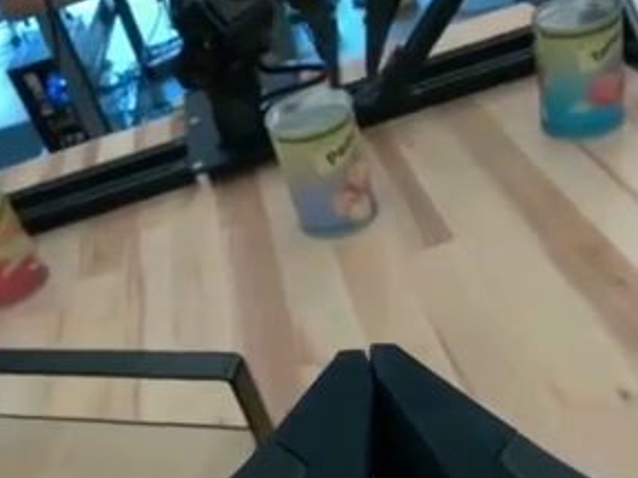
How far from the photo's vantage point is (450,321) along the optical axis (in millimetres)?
467

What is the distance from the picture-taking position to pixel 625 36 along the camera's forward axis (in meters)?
0.691

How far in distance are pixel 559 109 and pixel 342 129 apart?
194 mm

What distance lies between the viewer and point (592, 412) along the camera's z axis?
1.261 feet

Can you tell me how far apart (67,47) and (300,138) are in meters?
1.642

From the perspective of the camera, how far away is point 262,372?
1.540 ft

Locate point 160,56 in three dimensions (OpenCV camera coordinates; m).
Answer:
(-0.694, -0.796, 3.121)

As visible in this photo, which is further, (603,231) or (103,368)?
(603,231)

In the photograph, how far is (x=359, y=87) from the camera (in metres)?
0.732

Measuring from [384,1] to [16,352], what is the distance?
34.7 cm

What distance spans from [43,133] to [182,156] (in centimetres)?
207.4

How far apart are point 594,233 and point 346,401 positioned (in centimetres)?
45.9

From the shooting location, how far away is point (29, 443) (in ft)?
0.831

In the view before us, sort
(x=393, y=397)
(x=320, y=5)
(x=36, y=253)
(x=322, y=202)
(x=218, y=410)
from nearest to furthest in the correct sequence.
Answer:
(x=393, y=397), (x=218, y=410), (x=320, y=5), (x=322, y=202), (x=36, y=253)

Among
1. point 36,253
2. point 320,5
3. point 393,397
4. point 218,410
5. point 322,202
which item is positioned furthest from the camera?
point 36,253

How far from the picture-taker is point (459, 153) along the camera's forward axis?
63.3 centimetres

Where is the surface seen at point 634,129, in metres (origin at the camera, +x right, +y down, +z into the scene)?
(0.259, -0.090, 0.598)

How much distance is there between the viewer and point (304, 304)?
517 millimetres

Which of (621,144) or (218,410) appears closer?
(218,410)

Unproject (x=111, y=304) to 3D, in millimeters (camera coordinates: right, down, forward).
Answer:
(-168, 53, 575)

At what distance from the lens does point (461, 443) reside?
0.072m

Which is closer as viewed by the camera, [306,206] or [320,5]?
[320,5]

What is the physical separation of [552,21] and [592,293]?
0.770 ft
